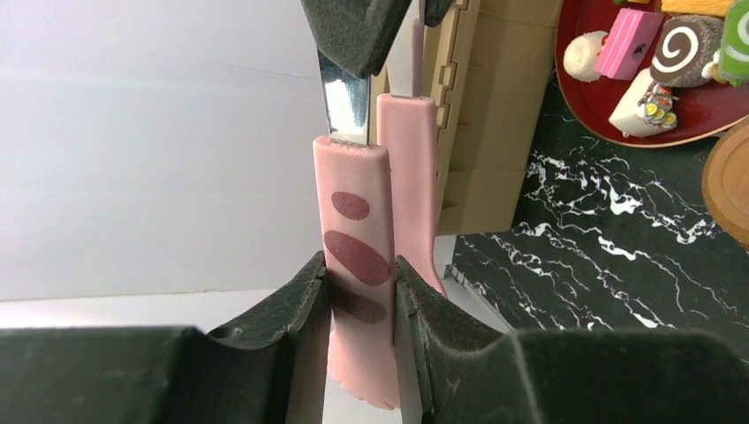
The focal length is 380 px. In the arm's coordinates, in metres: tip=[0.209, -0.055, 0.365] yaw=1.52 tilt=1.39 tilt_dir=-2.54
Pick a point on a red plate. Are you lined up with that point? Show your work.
Red plate: at (711, 106)
Spot straight below the gripper: right of the picture
Error right in the picture ≈ -0.092 m
Error up in the picture ≈ 0.120 m
Picture right, in the arm's axes = (cos(yaw), sin(yaw)) = (cos(1.52), sin(1.52)) = (0.051, 0.999)
Picture up, in the arm's axes = (-sin(yaw), cos(yaw)) = (-0.999, 0.051)
Move = error right × picture right + error up × picture up = -0.092 × (0.051, 0.999) + 0.120 × (-0.999, 0.051) = (-0.125, -0.086) m
Target = tip + move = (0.209, -0.055) + (-0.125, -0.086) = (0.084, -0.141) m
Distance to move = √((-0.125)² + (-0.086)²) = 0.152 m
Lined up (within 0.02 m)? 0.152 ≥ 0.02, so no
